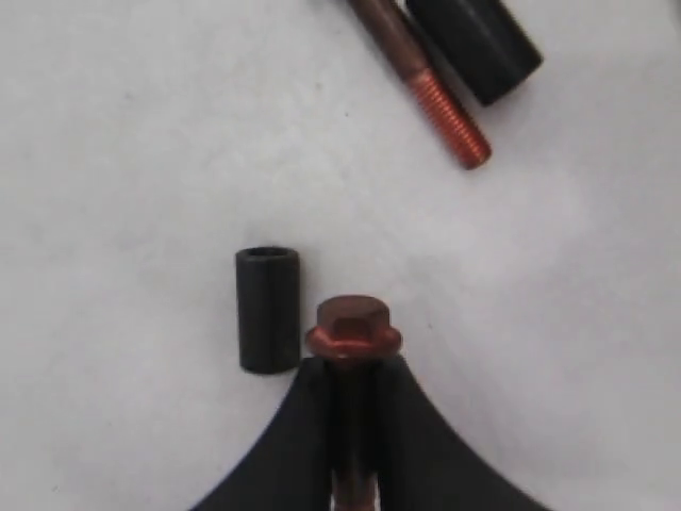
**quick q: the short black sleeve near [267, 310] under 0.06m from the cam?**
No

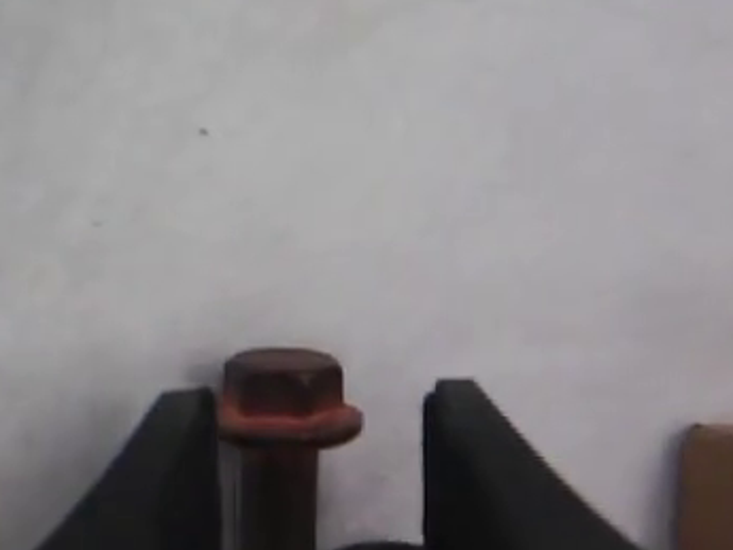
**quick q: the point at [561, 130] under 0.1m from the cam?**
No

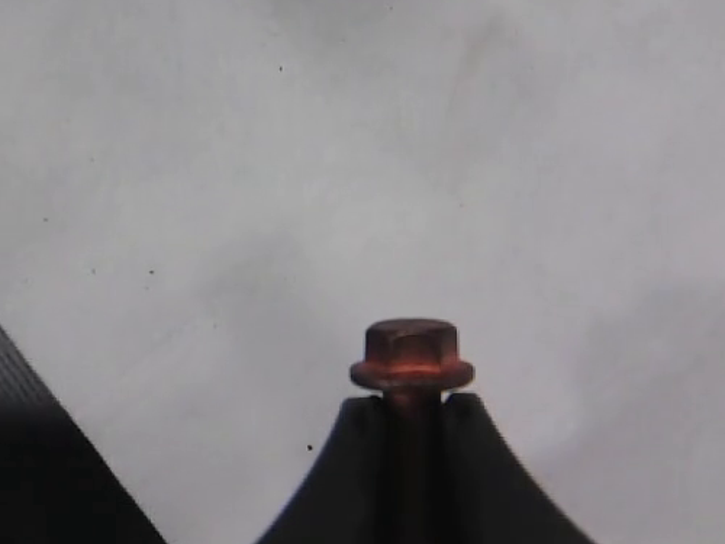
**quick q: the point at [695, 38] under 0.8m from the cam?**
Yes

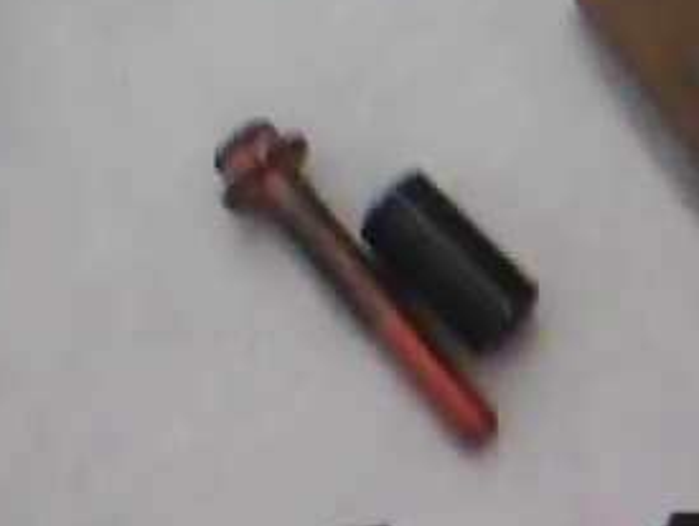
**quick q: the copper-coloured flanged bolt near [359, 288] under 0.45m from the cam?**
Yes

